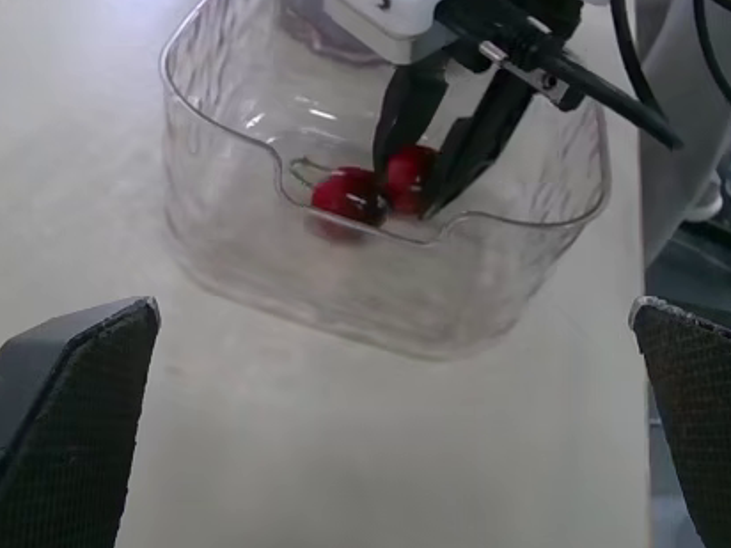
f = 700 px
The point at (146, 11) is it farther from camera than the point at (396, 89)? (yes/no)
Yes
The point at (243, 323) is it farther from camera than the point at (531, 73)? (yes/no)
Yes
The point at (258, 531) is it farther from camera than the point at (78, 383)? (yes/no)
Yes
Where along the depth axis is the point at (176, 281), counting from the camera (centimeters)? Leave out the unit.
25.1
The point at (243, 323) to the point at (146, 11), how far (centimeters)? Leave out the unit.
22.8
